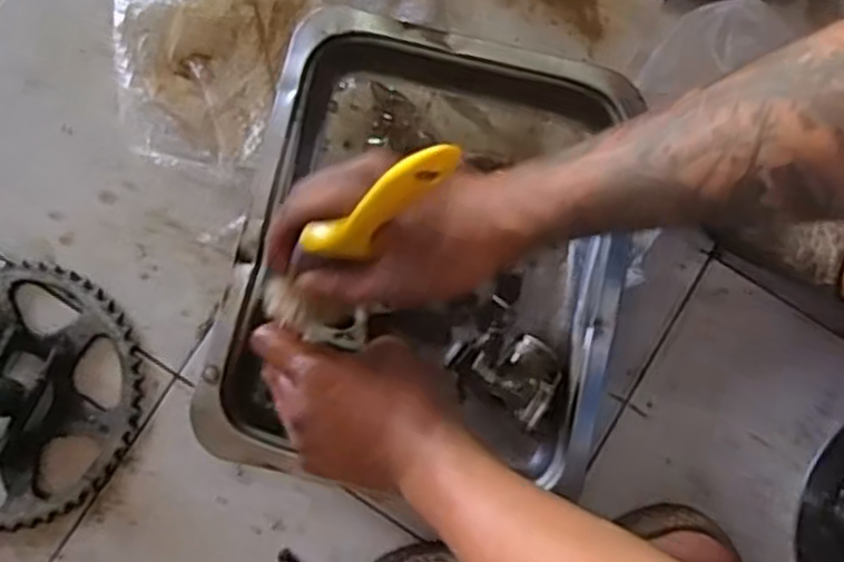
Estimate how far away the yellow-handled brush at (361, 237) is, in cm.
41.7
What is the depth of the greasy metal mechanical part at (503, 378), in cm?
58.4
